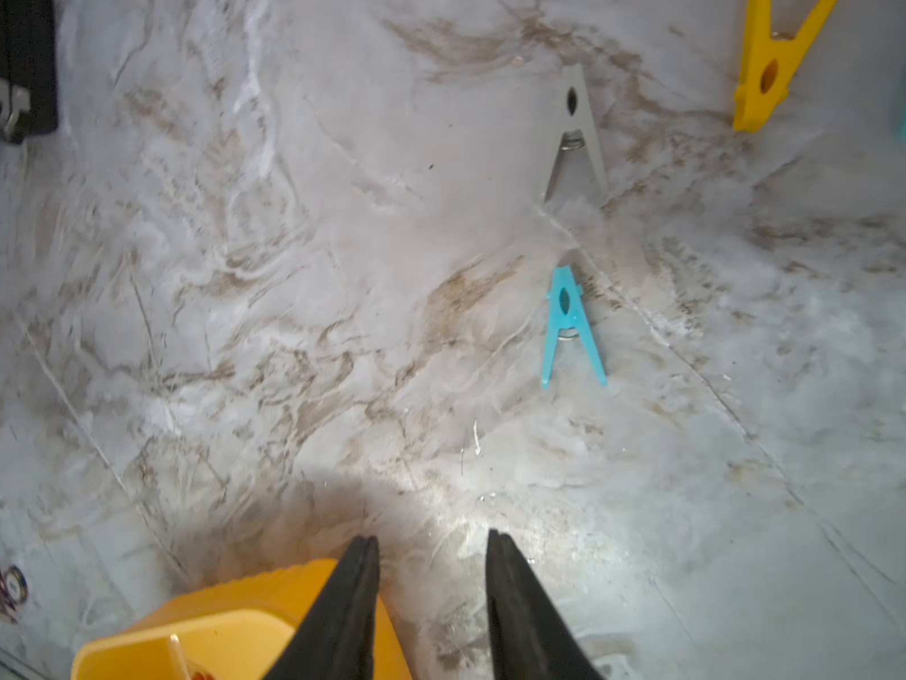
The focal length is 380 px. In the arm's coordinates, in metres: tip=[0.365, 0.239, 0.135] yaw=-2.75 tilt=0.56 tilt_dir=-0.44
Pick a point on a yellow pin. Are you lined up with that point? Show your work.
Yellow pin: pixel (772, 58)
Where the gripper would land: (522, 428)
Gap right in the image ≈ 0.093 m
Gap up in the image ≈ 0.148 m
Image right, in the arm's axes = (cos(yaw), sin(yaw)) = (cos(-2.75), sin(-2.75)) = (-0.924, -0.382)
Image up, in the arm's axes = (-sin(yaw), cos(yaw)) = (0.382, -0.924)
Move = gap right × image right + gap up × image up = 0.093 × (-0.924, -0.382) + 0.148 × (0.382, -0.924) = (-0.029, -0.172) m
Target = tip + move = (0.365, 0.239) + (-0.029, -0.172) = (0.336, 0.067) m
Distance to move = √((-0.029)² + (-0.172)²) = 0.174 m
Lined up (within 0.02 m)? 0.174 ≥ 0.02, so no
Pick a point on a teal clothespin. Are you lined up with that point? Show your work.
Teal clothespin: pixel (567, 312)
Where the gripper would land: (522, 428)
Gap right in the image ≈ 0.022 m
Gap up in the image ≈ 0.058 m
Image right, in the arm's axes = (cos(yaw), sin(yaw)) = (cos(-2.75), sin(-2.75)) = (-0.924, -0.382)
Image up, in the arm's axes = (-sin(yaw), cos(yaw)) = (0.382, -0.924)
Move = gap right × image right + gap up × image up = 0.022 × (-0.924, -0.382) + 0.058 × (0.382, -0.924) = (0.002, -0.062) m
Target = tip + move = (0.365, 0.239) + (0.002, -0.062) = (0.367, 0.177) m
Distance to move = √(0.002² + (-0.062)²) = 0.062 m
Lined up (within 0.02 m)? 0.062 ≥ 0.02, so no
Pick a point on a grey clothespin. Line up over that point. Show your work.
Grey clothespin: pixel (571, 132)
Where the gripper would land: (522, 428)
Gap right in the image ≈ 0.022 m
Gap up in the image ≈ 0.134 m
Image right, in the arm's axes = (cos(yaw), sin(yaw)) = (cos(-2.75), sin(-2.75)) = (-0.924, -0.382)
Image up, in the arm's axes = (-sin(yaw), cos(yaw)) = (0.382, -0.924)
Move = gap right × image right + gap up × image up = 0.022 × (-0.924, -0.382) + 0.134 × (0.382, -0.924) = (0.031, -0.132) m
Target = tip + move = (0.365, 0.239) + (0.031, -0.132) = (0.396, 0.107) m
Distance to move = √(0.031² + (-0.132)²) = 0.136 m
Already lined up (within 0.02 m)? 0.136 ≥ 0.02, so no
